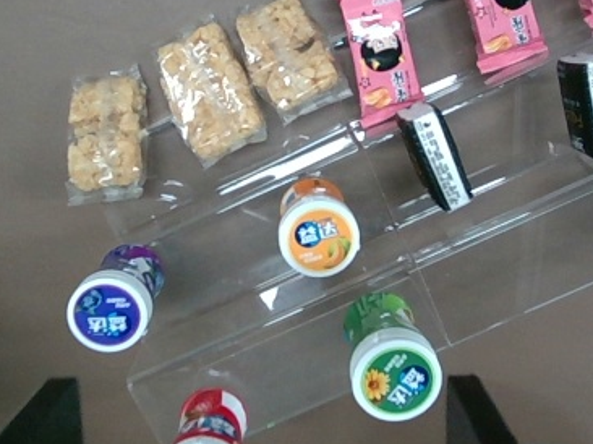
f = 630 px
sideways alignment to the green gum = Right 5.9 centimetres.
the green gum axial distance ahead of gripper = 20.8 centimetres.
